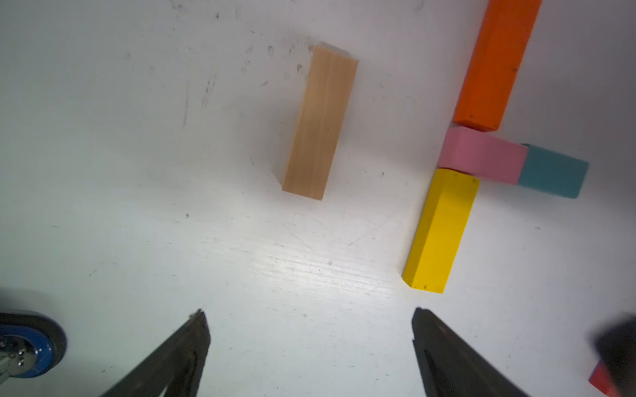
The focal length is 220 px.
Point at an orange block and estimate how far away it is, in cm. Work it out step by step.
Pixel: (511, 15)
Edge pixels: (473, 53), (518, 68)
Span in the image = √((518 - 473)² + (68 - 53)²) = 47 px
True span ≈ 3.1 cm
Depth = focal length · true span / span in the image = 220 · 3.1 / 47 = 14.5 cm
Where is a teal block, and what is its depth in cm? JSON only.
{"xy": [553, 172], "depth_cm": 16.9}
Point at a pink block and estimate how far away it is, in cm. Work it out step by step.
Pixel: (475, 153)
Edge pixels: (443, 144), (522, 166)
Span in the image = √((522 - 443)² + (166 - 144)²) = 82 px
True span ≈ 6.2 cm
Depth = focal length · true span / span in the image = 220 · 6.2 / 82 = 16.6 cm
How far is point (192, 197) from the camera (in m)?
0.153
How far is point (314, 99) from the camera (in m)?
0.143
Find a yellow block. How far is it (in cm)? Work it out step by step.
Pixel: (453, 186)
Edge pixels: (421, 289), (459, 172)
Span in the image = √((459 - 421)² + (289 - 172)²) = 123 px
True span ≈ 8.7 cm
Depth = focal length · true span / span in the image = 220 · 8.7 / 123 = 15.6 cm
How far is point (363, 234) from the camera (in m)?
0.173
